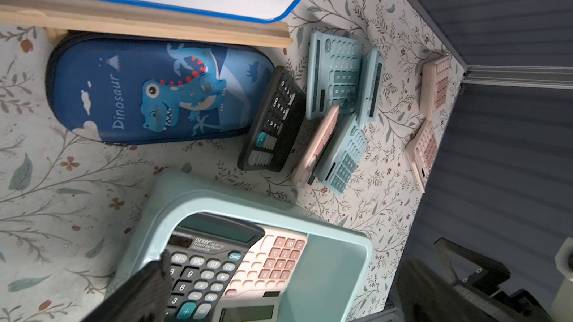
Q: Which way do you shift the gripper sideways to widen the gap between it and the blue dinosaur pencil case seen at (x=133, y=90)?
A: right
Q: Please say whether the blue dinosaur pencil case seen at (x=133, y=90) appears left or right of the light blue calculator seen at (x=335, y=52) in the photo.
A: left
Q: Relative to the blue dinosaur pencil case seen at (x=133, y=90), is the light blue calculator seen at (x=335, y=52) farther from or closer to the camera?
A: farther
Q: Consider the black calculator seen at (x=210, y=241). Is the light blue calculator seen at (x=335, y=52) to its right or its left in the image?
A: right
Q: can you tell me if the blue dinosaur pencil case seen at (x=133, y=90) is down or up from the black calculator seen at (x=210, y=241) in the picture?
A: up
